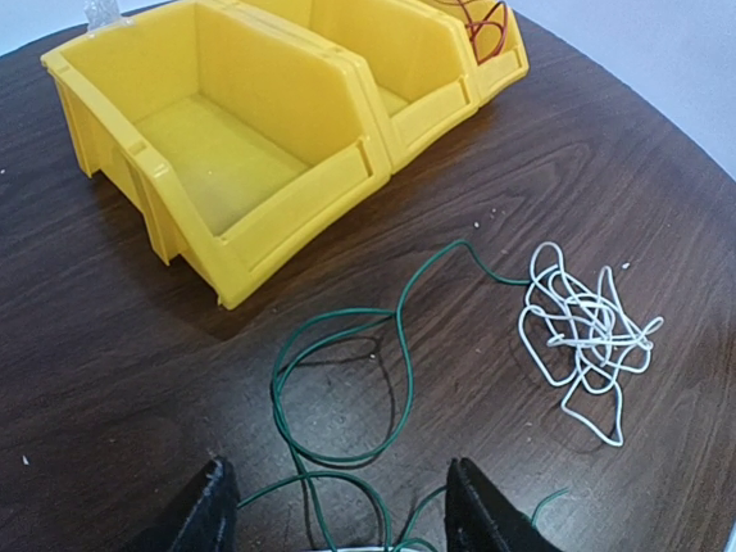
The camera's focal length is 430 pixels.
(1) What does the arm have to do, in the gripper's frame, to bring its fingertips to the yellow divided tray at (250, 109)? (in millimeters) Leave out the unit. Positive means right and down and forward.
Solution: -61, -63, 225
